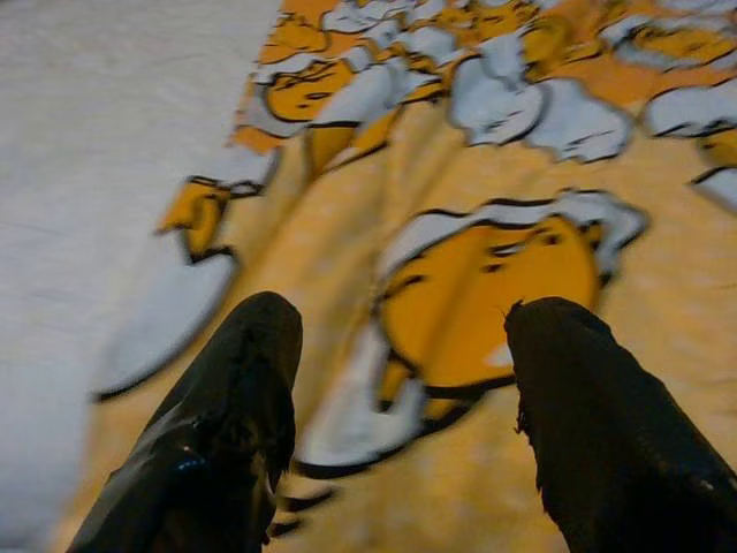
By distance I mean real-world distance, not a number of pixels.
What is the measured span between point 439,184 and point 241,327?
292 millimetres

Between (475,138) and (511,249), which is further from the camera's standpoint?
(475,138)

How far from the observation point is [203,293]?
0.27 metres

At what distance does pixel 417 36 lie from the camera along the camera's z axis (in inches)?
22.91

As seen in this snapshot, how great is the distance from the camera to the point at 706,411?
22.4 cm

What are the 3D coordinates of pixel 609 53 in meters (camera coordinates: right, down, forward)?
(0.285, -0.258, 0.542)

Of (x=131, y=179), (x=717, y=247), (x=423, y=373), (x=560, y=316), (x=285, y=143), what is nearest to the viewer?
(x=560, y=316)

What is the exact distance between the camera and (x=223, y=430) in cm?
6.3

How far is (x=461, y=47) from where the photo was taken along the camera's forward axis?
584 mm

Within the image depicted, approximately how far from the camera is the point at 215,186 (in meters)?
0.33

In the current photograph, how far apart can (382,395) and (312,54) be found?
1.776ft

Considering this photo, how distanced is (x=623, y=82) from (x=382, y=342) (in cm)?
41.6

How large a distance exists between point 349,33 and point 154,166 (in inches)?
14.57

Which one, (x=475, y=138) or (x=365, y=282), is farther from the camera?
(x=475, y=138)

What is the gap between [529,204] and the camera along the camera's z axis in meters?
0.33

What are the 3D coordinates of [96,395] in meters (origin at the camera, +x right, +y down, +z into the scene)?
(-0.147, 0.066, 0.254)

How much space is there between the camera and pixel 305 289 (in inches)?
10.29

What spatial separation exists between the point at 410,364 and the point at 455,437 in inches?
1.66

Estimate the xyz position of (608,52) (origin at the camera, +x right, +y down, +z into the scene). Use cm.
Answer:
(28.3, -25.9, 54.2)

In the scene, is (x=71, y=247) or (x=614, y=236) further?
(x=71, y=247)

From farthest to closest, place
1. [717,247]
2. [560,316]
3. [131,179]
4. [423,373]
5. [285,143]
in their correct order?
[131,179], [285,143], [717,247], [423,373], [560,316]

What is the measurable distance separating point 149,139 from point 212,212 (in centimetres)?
24.7

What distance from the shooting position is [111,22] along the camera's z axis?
84.4 centimetres
